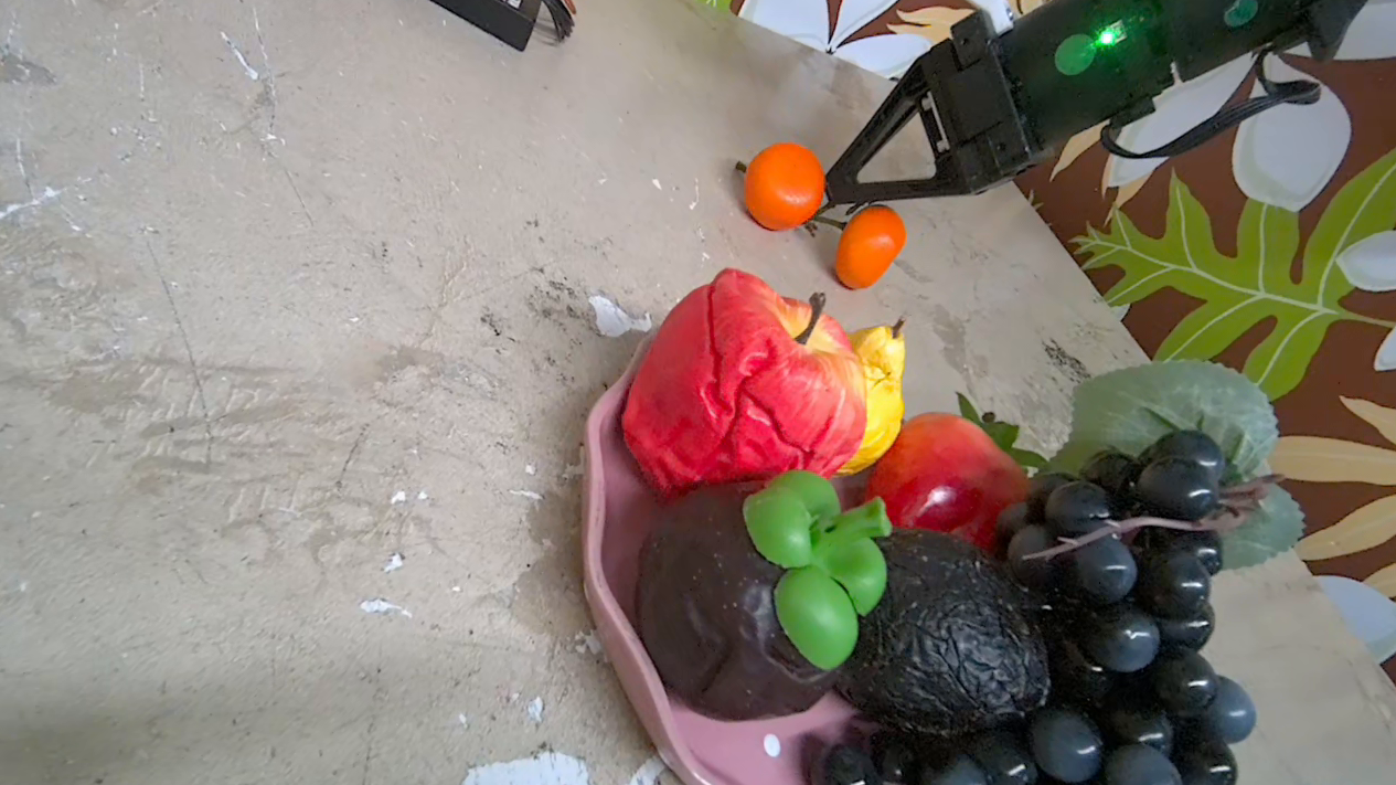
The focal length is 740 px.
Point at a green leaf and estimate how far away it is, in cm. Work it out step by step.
Position in the image: (1244, 282)
Endpoints: (1258, 202), (1293, 389)
Size in pixels = sqrt((1293 - 1258)^2 + (389 - 202)^2) = 190 px
Actual size: about 15.0 cm
Depth = focal length * actual size / size in pixels = 740 * 15.0 / 190 = 58.4 cm
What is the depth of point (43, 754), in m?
0.149
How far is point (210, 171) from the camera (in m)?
0.250
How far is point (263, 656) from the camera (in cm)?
17.8
